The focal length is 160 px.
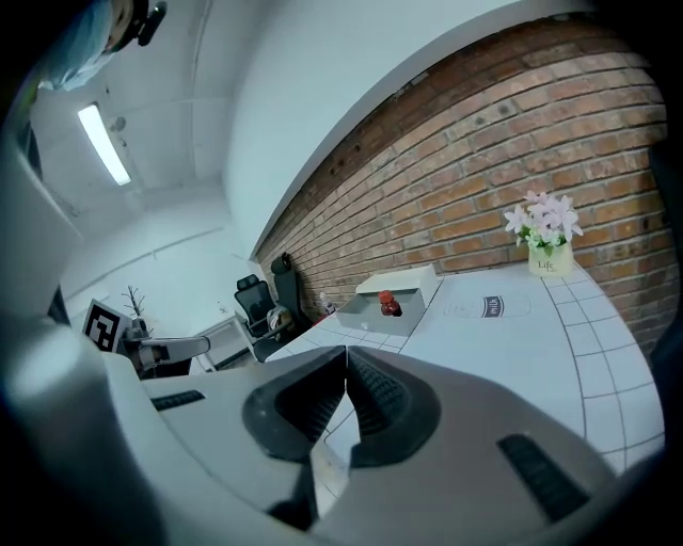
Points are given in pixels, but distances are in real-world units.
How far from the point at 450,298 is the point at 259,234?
166.5 centimetres

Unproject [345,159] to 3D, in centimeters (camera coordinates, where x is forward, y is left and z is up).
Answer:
(68.0, -0.3, 52.4)

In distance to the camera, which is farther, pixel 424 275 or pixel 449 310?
pixel 424 275

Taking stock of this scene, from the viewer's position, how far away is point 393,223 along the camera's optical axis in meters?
0.643

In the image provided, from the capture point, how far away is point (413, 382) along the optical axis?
61 mm

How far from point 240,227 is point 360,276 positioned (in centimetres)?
212.5

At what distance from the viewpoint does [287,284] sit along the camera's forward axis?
1.456 meters

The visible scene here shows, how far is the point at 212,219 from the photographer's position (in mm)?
2236

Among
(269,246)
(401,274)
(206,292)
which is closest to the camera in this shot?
(401,274)

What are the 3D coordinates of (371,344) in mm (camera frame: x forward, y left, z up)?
(358, -64, -179)

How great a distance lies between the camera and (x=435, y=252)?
0.555 meters

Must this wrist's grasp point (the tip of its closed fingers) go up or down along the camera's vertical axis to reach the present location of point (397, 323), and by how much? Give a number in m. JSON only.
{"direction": "down", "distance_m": 0.068}

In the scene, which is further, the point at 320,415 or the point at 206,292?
the point at 206,292

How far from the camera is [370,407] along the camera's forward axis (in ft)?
0.248

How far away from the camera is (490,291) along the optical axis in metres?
0.329

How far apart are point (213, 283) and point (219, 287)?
11.1cm

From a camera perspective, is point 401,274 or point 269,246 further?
point 269,246

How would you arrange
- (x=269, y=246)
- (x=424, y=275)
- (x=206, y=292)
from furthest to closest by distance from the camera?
1. (x=206, y=292)
2. (x=269, y=246)
3. (x=424, y=275)

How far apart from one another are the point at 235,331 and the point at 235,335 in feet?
0.239

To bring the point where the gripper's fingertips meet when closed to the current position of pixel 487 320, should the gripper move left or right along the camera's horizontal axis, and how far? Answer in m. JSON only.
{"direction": "right", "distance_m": 0.295}

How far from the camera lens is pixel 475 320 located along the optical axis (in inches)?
10.84

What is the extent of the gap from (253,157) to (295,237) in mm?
772

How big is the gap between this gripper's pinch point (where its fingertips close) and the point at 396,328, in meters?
0.286

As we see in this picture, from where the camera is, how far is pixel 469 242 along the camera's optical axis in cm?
45.8

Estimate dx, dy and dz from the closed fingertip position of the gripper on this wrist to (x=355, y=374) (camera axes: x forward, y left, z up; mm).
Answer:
(-15, -14, -14)

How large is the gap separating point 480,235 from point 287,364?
0.603 meters

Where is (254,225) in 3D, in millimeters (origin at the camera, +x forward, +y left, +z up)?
(1561, 962, 471)
